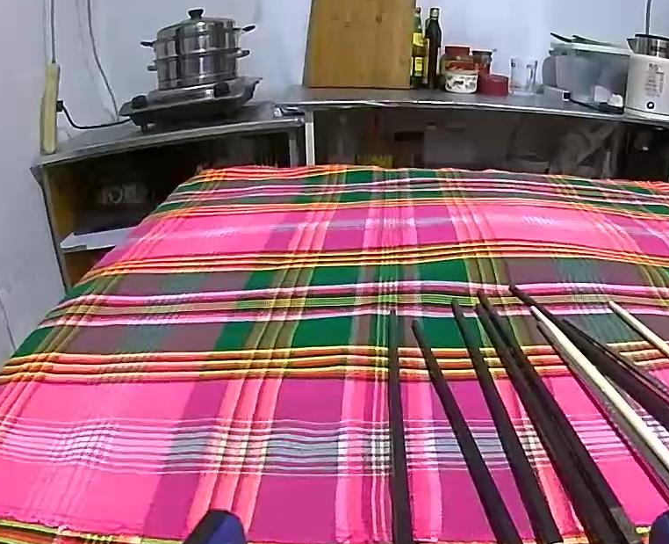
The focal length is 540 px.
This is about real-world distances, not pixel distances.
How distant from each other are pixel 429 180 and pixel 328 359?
385mm

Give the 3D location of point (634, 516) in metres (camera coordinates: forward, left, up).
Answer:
(0.175, -0.118, -0.096)

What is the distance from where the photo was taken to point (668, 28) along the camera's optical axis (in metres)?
1.515

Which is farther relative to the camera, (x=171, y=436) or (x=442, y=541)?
(x=171, y=436)

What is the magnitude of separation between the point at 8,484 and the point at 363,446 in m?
0.180

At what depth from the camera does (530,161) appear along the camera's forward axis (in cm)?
162.7

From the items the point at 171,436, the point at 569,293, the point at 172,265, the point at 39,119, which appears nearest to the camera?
the point at 171,436

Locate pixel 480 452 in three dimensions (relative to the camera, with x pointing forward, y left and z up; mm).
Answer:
(219, -63, -78)

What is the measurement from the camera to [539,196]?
56.7cm

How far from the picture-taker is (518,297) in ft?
1.146

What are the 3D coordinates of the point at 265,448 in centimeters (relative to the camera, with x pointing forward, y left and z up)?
(23.6, 3.3, -7.9)

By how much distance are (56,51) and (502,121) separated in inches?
53.12

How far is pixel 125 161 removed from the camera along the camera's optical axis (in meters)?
1.451

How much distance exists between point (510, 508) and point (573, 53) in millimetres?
1571

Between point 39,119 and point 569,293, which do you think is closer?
point 569,293

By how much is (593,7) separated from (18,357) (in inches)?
72.77

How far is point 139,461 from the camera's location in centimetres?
23.2

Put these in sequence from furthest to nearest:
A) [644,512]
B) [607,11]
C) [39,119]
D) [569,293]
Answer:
[607,11]
[39,119]
[569,293]
[644,512]

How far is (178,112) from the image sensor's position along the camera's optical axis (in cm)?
129.3

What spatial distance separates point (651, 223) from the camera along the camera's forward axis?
495mm

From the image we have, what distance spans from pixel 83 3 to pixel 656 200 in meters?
1.597

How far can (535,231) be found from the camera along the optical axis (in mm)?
441

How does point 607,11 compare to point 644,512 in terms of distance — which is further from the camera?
point 607,11
